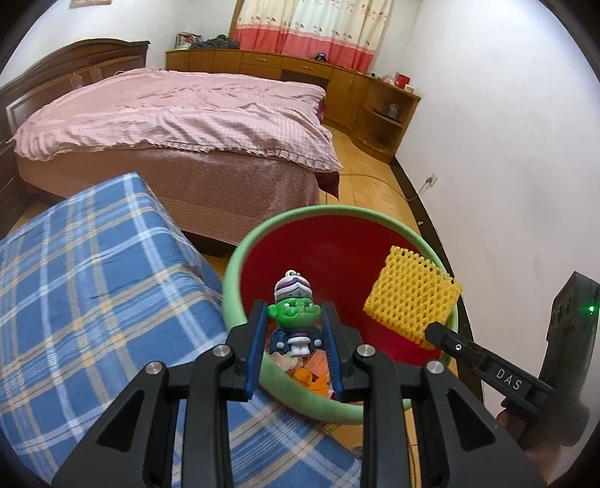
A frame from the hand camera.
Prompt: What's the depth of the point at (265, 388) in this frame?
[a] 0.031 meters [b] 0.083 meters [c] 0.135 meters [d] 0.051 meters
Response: c

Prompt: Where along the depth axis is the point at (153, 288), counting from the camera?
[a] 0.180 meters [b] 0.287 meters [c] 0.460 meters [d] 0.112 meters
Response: a

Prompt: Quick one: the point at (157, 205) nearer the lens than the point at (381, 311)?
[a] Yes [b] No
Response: b

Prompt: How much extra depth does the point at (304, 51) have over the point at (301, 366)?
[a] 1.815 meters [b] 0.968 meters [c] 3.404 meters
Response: a

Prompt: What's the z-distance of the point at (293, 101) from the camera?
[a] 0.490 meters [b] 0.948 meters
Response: b

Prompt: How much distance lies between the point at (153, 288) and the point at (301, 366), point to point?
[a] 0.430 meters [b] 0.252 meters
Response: b

